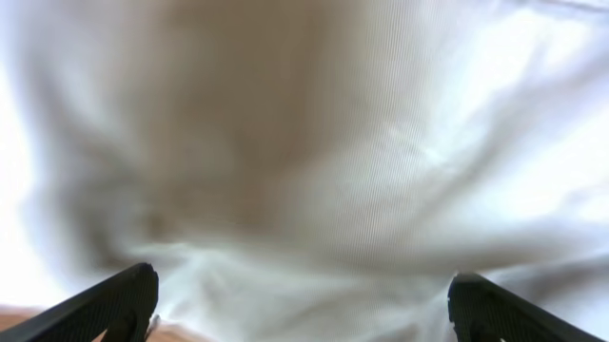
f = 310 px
(1) What's the camera's distance to the spot at pixel 489,168? A rough figure will do. Reply in plain English.
Solution: It's about 114 mm away.
(2) What's the camera's distance to the spot at pixel 515,62? A rough figure will do. Reply in plain English.
Solution: It's about 105 mm away.
(3) What's the camera's distance to the spot at pixel 87,299? A rough figure will do. Reply in plain English.
Solution: It's about 67 mm away.
(4) What's the camera's distance to the spot at pixel 555,24? A rough figure will do. Reply in plain English.
Solution: It's about 104 mm away.
(5) What's the camera's distance to the spot at pixel 114,268? A rough figure will do. Reply in plain English.
Solution: It's about 140 mm away.
(6) What's the camera's distance to the spot at pixel 528,196? A rough figure will do. Reply in plain English.
Solution: It's about 116 mm away.
